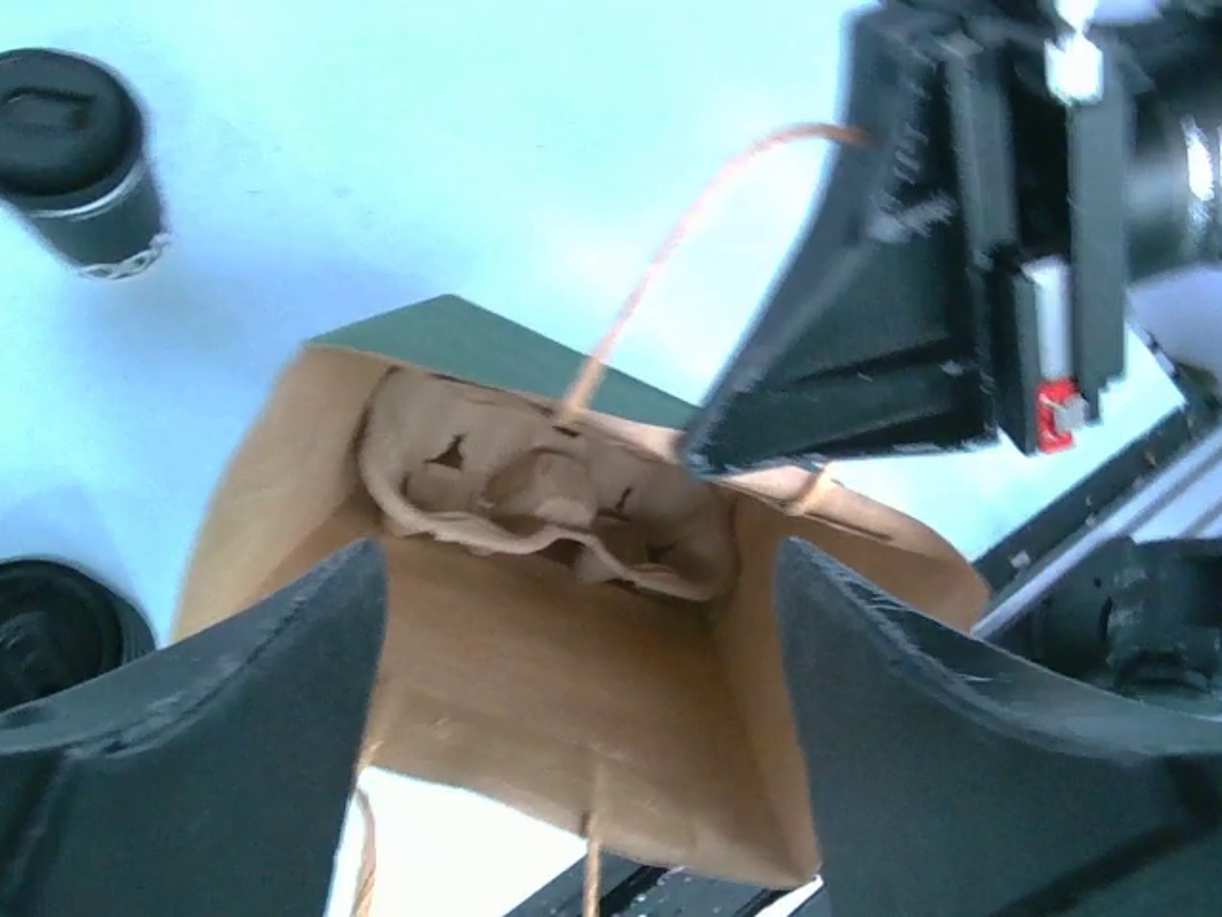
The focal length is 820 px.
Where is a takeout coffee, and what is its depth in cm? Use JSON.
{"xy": [60, 138], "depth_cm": 39.8}
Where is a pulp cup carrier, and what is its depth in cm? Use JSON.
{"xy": [537, 488], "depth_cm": 43.2}
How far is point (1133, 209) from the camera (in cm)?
17.2
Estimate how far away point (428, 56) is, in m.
0.600
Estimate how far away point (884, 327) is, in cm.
20.1
